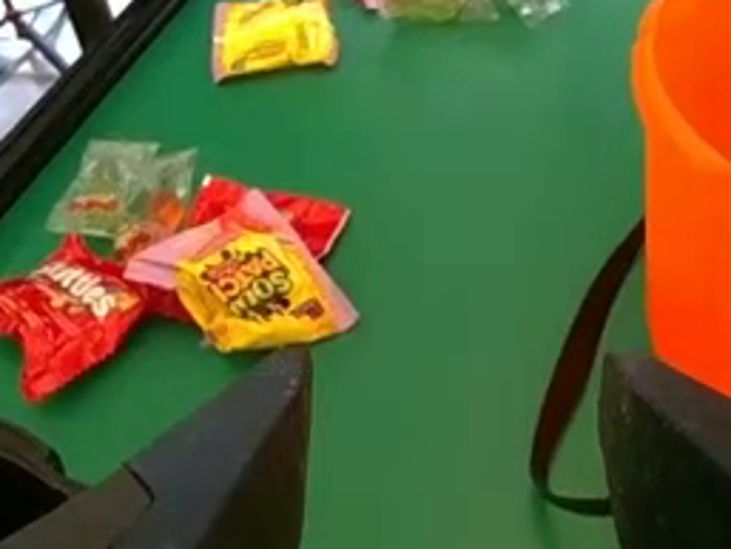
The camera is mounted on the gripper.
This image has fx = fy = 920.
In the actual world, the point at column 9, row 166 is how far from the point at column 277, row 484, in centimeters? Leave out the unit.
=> 44
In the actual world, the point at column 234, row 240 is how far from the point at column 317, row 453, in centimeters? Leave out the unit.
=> 10
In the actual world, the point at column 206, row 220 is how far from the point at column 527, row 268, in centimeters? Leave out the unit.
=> 15
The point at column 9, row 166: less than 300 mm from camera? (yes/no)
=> no
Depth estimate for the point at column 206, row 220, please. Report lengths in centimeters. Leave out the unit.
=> 42
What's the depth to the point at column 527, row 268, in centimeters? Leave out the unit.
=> 40
